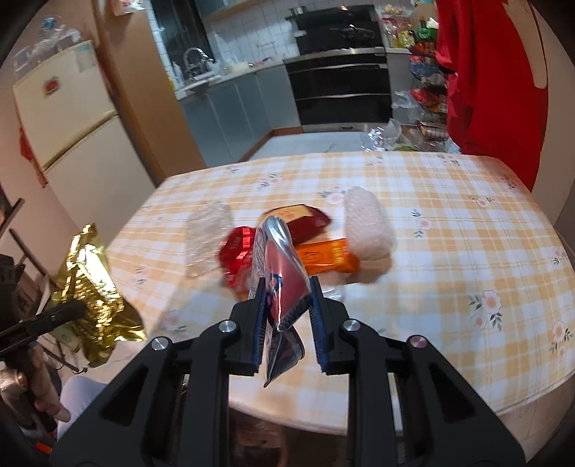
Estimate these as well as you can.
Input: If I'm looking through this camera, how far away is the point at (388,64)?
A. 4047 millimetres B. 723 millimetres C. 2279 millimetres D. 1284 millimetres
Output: D.
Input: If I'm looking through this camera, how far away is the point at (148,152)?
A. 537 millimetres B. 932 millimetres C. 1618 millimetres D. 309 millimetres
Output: B.
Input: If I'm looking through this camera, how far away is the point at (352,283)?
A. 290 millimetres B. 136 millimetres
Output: A.
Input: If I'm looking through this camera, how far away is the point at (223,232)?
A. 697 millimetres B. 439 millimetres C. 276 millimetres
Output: B.
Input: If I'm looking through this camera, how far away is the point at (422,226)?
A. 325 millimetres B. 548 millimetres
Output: A.
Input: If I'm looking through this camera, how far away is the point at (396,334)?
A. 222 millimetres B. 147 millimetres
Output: A.
